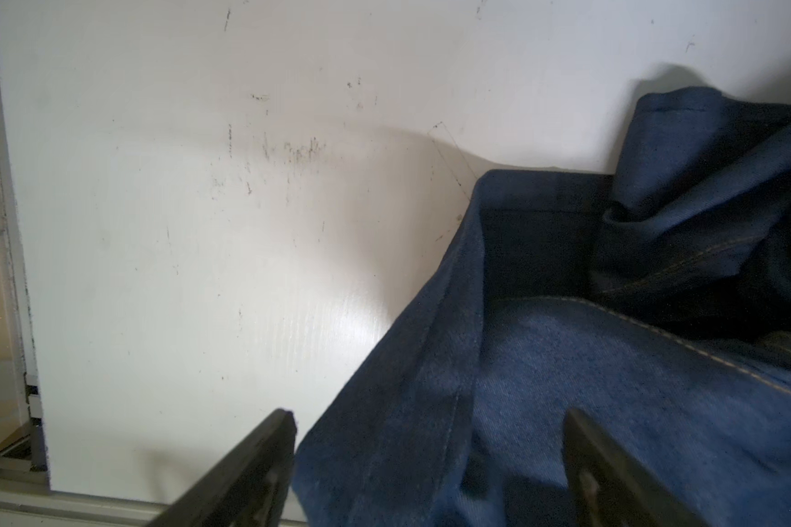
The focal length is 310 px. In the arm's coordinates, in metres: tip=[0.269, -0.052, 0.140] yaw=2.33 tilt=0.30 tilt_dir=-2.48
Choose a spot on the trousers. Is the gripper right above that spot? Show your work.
Trousers: at (655, 295)
Spot straight below the gripper: (421, 296)
Gap right in the image ≈ 0.145 m
Gap up in the image ≈ 0.010 m
Image right, in the arm's axes = (cos(yaw), sin(yaw)) = (cos(2.33), sin(2.33)) = (-0.688, 0.725)
Image up, in the arm's axes = (-sin(yaw), cos(yaw)) = (-0.725, -0.688)
Move = gap right × image right + gap up × image up = 0.145 × (-0.688, 0.725) + 0.010 × (-0.725, -0.688) = (-0.107, 0.098) m
New position = tip + move = (0.269, -0.052) + (-0.107, 0.098) = (0.162, 0.046) m
Distance to move = √((-0.107)² + 0.098²) = 0.145 m
Lined up (within 0.02 m)? 0.145 ≥ 0.02, so no
